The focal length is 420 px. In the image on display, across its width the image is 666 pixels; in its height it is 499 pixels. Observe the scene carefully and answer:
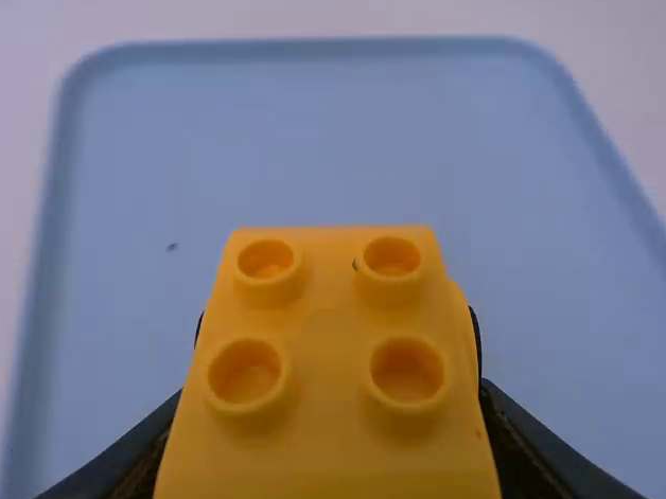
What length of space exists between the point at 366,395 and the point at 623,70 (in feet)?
1.021

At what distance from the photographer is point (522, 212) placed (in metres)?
0.204

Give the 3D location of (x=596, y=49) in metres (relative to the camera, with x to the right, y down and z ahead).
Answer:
(0.177, -0.135, 0.276)

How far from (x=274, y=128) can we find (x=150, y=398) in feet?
0.448

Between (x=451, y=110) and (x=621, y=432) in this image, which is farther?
(x=451, y=110)

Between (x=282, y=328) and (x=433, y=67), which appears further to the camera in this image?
(x=433, y=67)

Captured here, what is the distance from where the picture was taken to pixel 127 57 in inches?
8.59

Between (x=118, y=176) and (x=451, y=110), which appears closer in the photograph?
(x=118, y=176)

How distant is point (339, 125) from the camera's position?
0.714 ft

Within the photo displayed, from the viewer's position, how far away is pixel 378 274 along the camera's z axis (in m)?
0.073

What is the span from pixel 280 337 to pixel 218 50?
8.12 inches

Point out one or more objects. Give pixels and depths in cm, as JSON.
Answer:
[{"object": "yellow toy car", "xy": [322, 316], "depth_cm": 7.2}]

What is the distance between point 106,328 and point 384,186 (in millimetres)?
134

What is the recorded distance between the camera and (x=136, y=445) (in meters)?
0.066

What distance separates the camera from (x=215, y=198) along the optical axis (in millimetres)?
190

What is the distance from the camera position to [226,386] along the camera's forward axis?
6.6 cm

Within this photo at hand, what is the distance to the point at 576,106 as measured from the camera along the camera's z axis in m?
0.244

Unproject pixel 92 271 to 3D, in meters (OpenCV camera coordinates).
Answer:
(-0.097, 0.009, 0.167)
